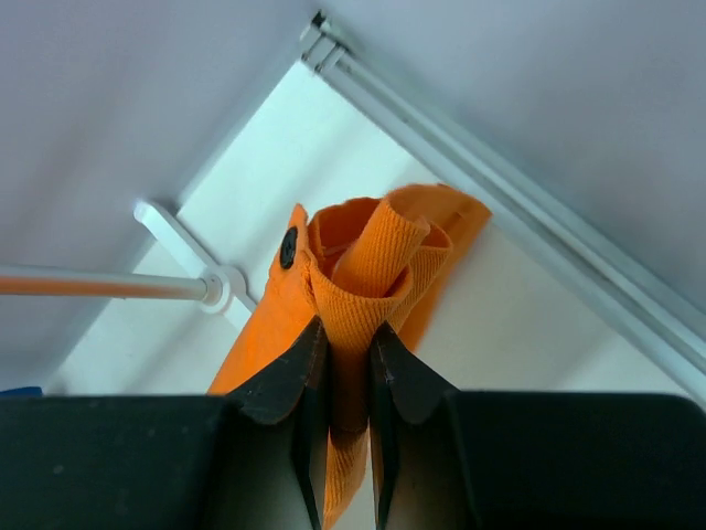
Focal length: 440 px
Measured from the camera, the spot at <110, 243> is 0.592 metres away.
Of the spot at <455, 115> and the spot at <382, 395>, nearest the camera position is the spot at <382, 395>.
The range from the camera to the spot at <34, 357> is 0.647 metres.
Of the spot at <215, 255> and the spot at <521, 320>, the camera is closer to the spot at <521, 320>.
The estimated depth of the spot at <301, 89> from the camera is 0.526 metres.
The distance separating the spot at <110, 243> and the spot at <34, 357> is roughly 0.230 metres.
